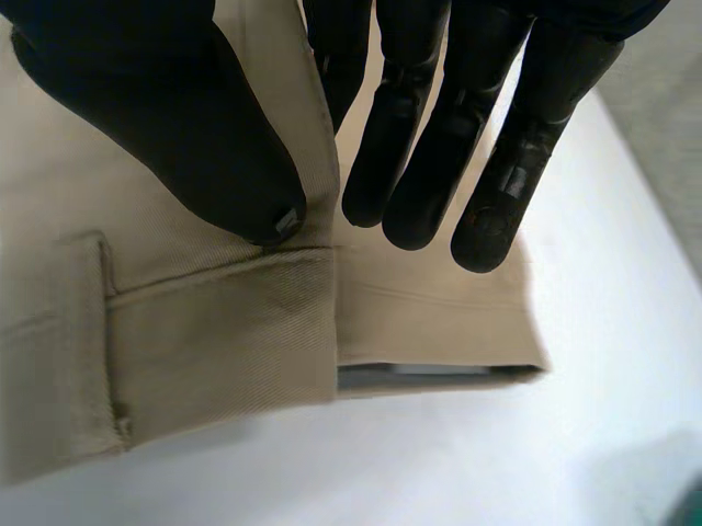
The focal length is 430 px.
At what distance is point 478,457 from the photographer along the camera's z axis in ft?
0.81

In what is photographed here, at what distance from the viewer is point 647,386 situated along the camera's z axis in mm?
384

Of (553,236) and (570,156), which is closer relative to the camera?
(553,236)

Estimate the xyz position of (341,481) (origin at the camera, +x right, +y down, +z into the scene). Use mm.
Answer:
(-2, 102, 197)

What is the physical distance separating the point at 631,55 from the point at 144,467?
764 mm

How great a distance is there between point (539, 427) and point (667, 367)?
0.23 meters

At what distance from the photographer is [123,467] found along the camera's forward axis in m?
0.15

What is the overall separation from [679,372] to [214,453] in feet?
1.54

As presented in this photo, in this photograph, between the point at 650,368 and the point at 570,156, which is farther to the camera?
the point at 570,156

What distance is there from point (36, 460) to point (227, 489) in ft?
0.22

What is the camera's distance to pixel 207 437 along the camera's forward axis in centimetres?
17.3

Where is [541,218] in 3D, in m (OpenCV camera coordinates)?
(0.177, -0.037, 0.392)

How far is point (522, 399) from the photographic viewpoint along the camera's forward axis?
0.933 ft

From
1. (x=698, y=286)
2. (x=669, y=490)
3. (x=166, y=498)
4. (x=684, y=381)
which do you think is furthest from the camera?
(x=698, y=286)

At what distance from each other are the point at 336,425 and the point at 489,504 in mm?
106

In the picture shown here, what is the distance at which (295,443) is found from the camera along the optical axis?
192 millimetres

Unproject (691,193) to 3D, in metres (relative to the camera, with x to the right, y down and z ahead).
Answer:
(0.465, -0.089, 0.578)

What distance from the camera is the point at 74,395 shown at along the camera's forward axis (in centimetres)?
13.3

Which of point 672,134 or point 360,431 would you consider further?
point 672,134

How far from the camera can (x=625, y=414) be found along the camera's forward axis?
1.138 feet

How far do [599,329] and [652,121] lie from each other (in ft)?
1.33

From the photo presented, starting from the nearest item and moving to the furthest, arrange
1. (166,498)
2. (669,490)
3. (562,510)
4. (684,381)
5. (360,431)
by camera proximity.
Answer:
(166,498)
(360,431)
(562,510)
(669,490)
(684,381)

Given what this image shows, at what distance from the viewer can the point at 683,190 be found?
0.58 metres
